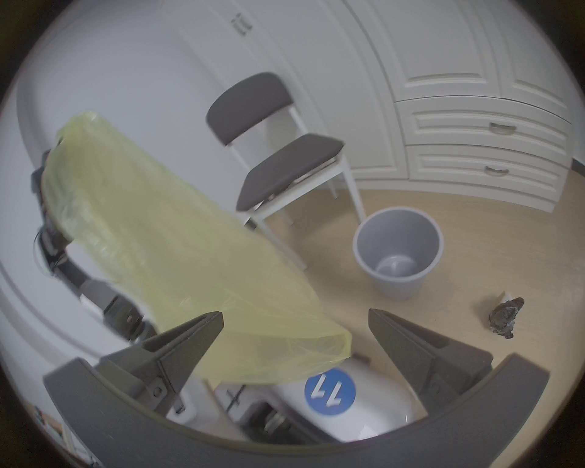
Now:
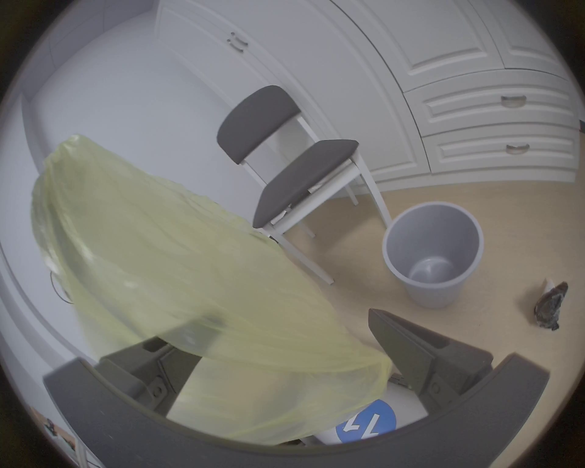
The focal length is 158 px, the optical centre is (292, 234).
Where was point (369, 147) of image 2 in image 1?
[354, 146]
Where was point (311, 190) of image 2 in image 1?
[295, 181]
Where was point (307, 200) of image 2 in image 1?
[290, 190]
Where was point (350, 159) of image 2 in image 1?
[335, 158]
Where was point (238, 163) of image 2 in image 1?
[224, 145]
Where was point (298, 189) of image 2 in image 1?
[283, 179]
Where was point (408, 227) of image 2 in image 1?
[378, 225]
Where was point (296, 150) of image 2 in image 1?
[284, 138]
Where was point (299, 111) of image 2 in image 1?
[292, 102]
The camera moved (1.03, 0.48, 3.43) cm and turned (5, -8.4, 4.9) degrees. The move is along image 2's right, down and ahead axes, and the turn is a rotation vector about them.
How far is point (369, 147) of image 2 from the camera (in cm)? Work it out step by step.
Same point in image 1: (354, 146)
Lens distortion: too large to triangulate
Estimated depth ~ 62.1 cm
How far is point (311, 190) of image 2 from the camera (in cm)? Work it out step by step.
Same point in image 1: (295, 181)
Lens distortion: small
With the camera's turn undone = (295, 181) rotated by (-5, 8.4, -4.9) degrees = (314, 194)
Parallax in y = 194 - 190 = 4 px, too small to triangulate
Estimated depth ~ 45.5 cm
